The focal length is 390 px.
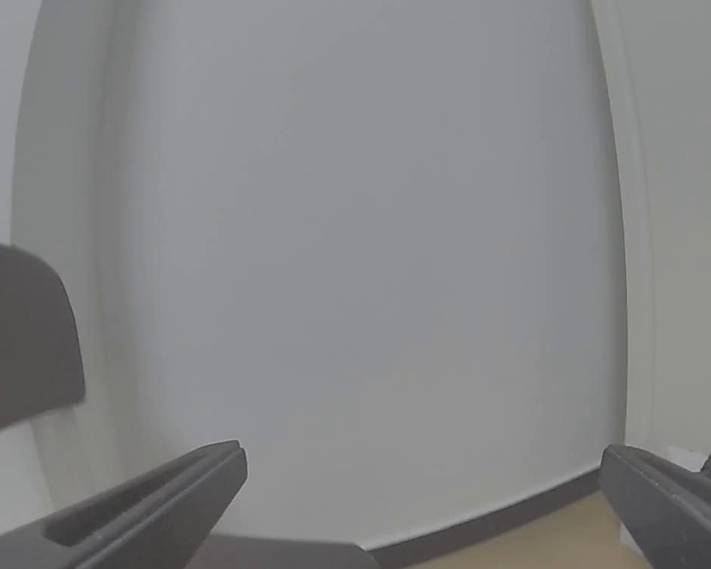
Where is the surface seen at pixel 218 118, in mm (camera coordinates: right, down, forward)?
(-278, -321, 728)

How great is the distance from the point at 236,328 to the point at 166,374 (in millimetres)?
165

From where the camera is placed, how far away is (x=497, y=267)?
87.4 cm

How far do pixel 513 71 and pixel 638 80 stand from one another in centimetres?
34.0

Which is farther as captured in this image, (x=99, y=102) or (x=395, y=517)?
(x=395, y=517)

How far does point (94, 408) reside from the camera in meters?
0.62

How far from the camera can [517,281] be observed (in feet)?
2.91

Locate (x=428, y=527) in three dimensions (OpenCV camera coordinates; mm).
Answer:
(158, 593, 861)

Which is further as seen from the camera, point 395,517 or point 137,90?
point 395,517

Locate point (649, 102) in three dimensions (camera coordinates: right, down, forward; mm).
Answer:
(570, -359, 591)

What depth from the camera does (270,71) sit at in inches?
29.26

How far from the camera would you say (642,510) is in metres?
0.07

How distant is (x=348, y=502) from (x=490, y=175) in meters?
0.81

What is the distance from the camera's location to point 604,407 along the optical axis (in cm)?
97.1

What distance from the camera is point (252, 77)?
28.97 inches

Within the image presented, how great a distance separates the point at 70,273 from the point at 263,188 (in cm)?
37.7

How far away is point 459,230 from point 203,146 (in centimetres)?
56.4

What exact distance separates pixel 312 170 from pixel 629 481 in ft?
2.52

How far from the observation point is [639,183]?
2.138 ft

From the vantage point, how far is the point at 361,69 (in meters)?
0.78
